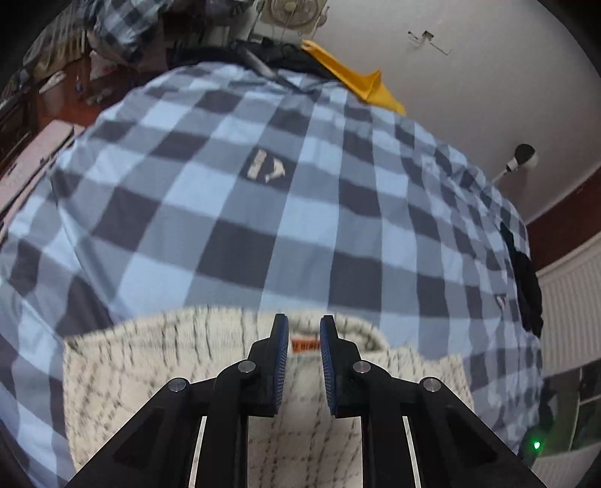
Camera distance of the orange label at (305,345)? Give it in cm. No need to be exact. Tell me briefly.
About 19 centimeters.
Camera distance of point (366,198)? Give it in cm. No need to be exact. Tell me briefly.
About 36 centimeters.
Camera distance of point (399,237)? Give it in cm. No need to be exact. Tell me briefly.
About 35 centimeters.
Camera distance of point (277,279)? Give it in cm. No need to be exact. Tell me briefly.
About 25 centimeters.
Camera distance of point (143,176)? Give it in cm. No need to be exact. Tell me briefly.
About 23 centimeters.
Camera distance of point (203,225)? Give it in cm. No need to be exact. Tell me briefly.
About 24 centimeters.
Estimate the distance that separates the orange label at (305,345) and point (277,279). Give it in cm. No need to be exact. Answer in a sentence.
My estimate is 8 centimeters.
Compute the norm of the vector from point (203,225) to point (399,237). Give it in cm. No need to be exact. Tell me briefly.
roughly 29 centimeters
